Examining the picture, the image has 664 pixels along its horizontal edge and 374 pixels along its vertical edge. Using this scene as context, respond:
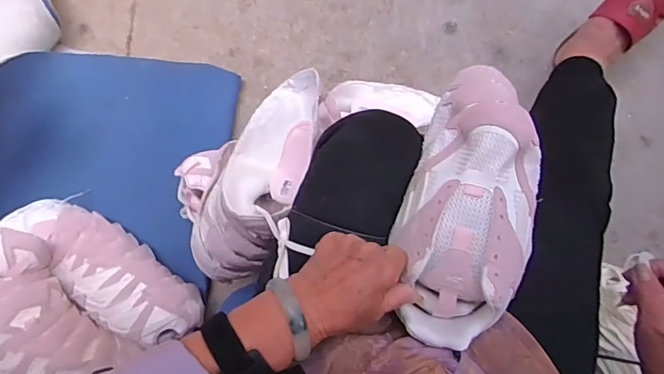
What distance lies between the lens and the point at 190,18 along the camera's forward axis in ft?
3.044

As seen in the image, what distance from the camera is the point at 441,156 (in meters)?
0.434

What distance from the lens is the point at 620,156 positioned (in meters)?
0.815

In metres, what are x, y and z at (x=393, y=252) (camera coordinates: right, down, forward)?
(0.053, 0.056, 0.398)

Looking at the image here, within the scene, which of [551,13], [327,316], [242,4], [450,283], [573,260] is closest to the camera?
[327,316]

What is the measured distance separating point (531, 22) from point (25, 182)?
1.018 m

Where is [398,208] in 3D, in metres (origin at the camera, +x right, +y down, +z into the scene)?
(0.066, 0.022, 0.456)

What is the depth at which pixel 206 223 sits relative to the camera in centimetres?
65.3

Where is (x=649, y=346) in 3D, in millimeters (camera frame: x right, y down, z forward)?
(274, 138, 393)

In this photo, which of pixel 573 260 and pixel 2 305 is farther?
pixel 2 305

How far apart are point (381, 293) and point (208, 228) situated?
35.4cm

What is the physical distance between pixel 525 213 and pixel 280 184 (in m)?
0.335

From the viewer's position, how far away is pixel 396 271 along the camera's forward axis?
38.3 cm

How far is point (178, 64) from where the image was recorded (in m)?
0.916

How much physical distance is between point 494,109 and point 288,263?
0.796 feet

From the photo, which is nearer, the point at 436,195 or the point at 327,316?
the point at 327,316

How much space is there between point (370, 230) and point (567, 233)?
0.638ft

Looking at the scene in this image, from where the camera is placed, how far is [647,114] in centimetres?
85.7

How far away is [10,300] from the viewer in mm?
708

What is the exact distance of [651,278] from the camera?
40.0cm

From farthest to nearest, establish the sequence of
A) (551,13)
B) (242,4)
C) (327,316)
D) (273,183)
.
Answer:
1. (242,4)
2. (551,13)
3. (273,183)
4. (327,316)

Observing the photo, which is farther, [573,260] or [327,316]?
[573,260]

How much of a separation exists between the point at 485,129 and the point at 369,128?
126mm
